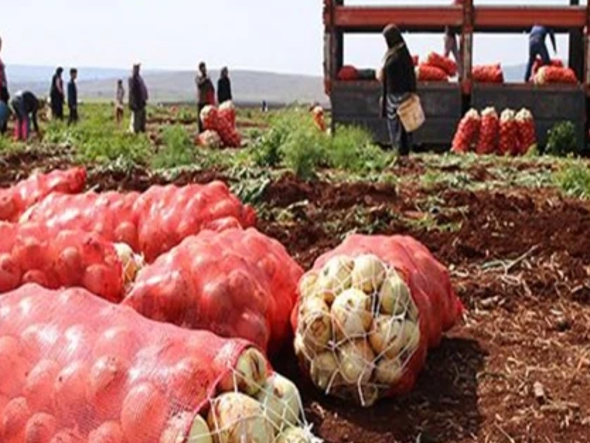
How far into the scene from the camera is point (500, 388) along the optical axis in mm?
3890

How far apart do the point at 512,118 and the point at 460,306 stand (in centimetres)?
1222

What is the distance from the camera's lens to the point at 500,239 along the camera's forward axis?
6411mm

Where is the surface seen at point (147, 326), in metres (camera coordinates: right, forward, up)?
(-0.39, 2.71, -0.28)

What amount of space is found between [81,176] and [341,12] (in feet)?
42.5

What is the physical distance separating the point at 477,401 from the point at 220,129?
14704 mm

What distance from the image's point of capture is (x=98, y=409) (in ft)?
8.28

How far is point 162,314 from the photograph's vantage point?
11.7ft

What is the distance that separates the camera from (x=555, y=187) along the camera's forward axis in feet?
30.9

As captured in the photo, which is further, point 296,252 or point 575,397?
point 296,252

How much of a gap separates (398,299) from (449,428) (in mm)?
478

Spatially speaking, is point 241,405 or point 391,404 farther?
point 391,404

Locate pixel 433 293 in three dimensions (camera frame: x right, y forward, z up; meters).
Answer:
(0.55, 4.13, -0.29)

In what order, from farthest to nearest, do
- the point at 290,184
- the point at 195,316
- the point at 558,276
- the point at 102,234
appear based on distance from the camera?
the point at 290,184
the point at 558,276
the point at 102,234
the point at 195,316

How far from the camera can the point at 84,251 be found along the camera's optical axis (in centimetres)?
397

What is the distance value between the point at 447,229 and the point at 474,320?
2.06m

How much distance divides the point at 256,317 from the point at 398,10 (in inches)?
586

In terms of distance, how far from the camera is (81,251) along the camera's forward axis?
13.0ft

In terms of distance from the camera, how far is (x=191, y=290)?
11.8 ft

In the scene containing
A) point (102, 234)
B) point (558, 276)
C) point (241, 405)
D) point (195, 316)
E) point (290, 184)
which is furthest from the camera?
point (290, 184)

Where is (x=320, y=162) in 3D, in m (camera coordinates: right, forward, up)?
(0.25, 10.43, 0.60)

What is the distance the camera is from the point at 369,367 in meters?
3.60

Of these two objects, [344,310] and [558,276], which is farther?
[558,276]
